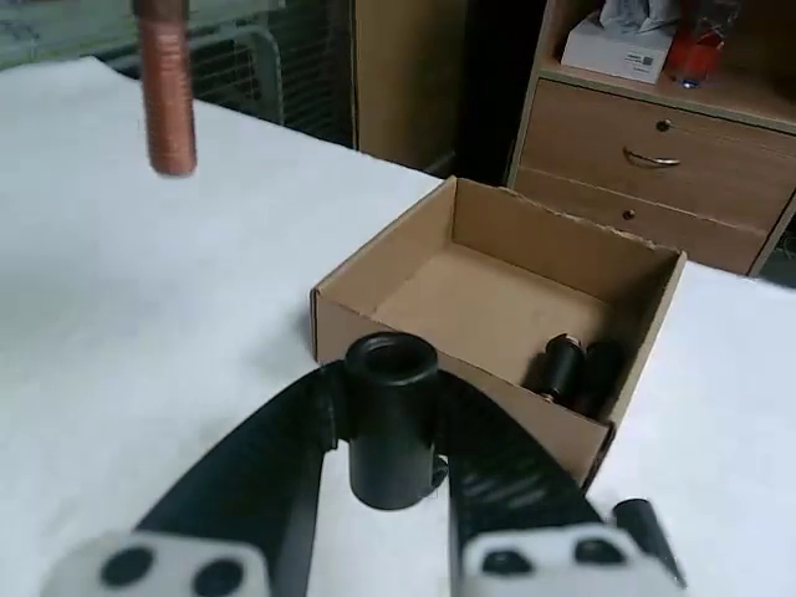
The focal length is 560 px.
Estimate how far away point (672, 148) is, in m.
1.055
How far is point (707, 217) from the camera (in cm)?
109.6
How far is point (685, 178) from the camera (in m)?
1.075
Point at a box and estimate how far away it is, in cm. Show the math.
Position in the image: (634, 56)
Edges: (569, 36), (665, 56)
Size in pixels = √((665 − 569)² + (56 − 36)²) = 98 px
Real size ≈ 18.0 cm
Distance = focal length × real size / size in pixels = 560 × 18.0 / 98 = 102.9 cm
